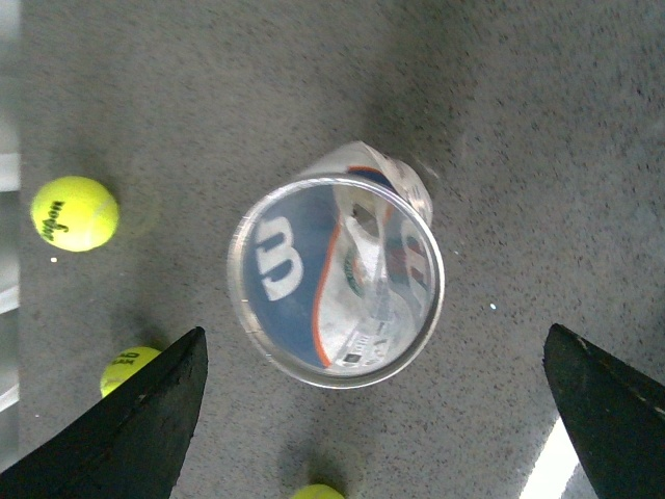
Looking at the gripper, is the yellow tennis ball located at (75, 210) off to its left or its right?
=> The yellow tennis ball located at (75, 210)? left.
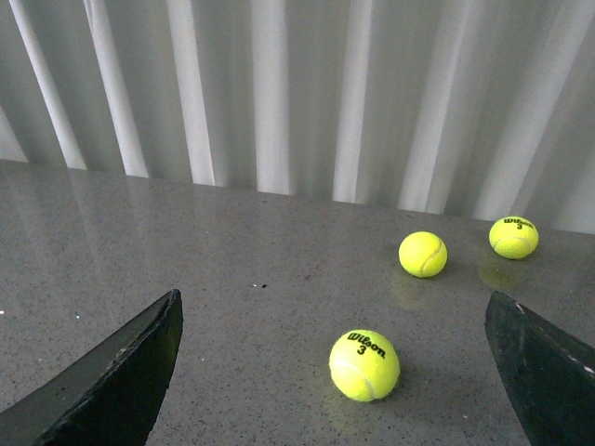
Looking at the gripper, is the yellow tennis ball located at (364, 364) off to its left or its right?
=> The yellow tennis ball located at (364, 364)? right.
